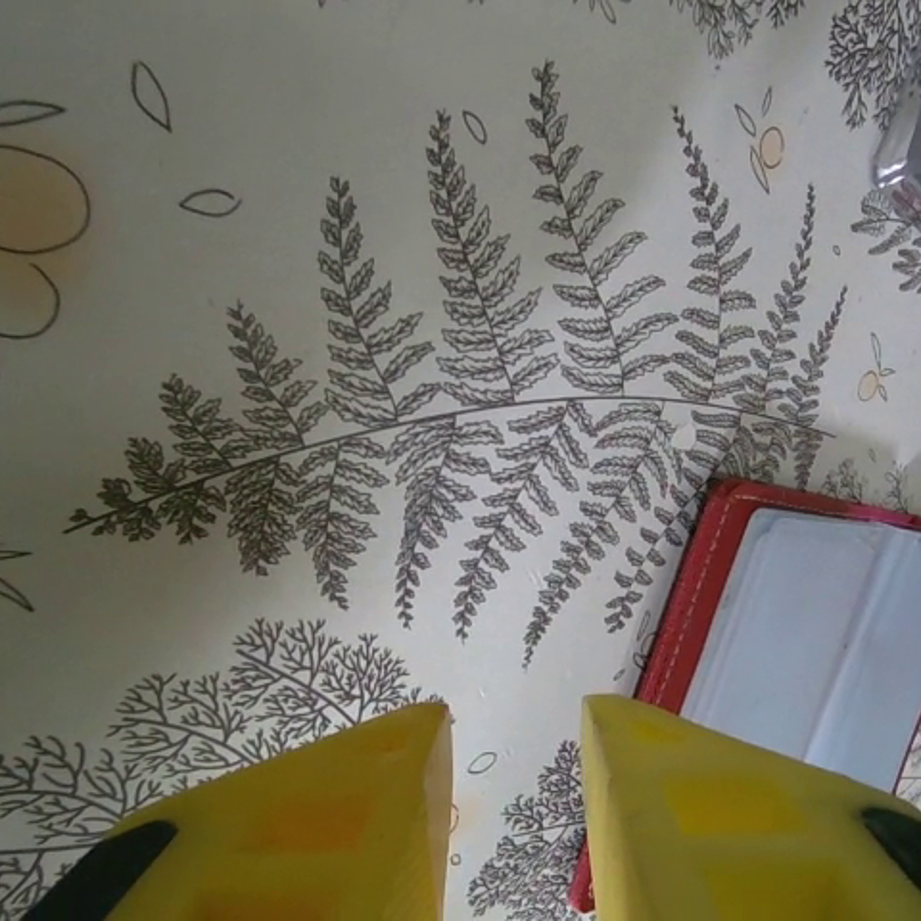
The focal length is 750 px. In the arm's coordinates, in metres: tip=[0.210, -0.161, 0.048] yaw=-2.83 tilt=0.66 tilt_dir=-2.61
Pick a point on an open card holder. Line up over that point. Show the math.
Open card holder: at (824, 645)
Spot straight below the gripper: (383, 621)
Error right in the picture: about 0.118 m
Error up in the picture: about -0.045 m
Picture right, in the arm's axes = (cos(yaw), sin(yaw)) = (cos(-2.83), sin(-2.83)) = (-0.952, -0.307)
Picture up, in the arm's axes = (-sin(yaw), cos(yaw)) = (0.307, -0.952)
Move = error right * picture right + error up * picture up = 0.118 * (-0.952, -0.307) + (-0.045) * (0.307, -0.952) = (-0.126, 0.007) m
New position = tip + move = (0.210, -0.161) + (-0.126, 0.007) = (0.084, -0.154) m
Length of the move = sqrt((-0.126)^2 + 0.007^2) = 0.126 m
Lined up already (within 0.02 m)? 0.126 >= 0.02, so no
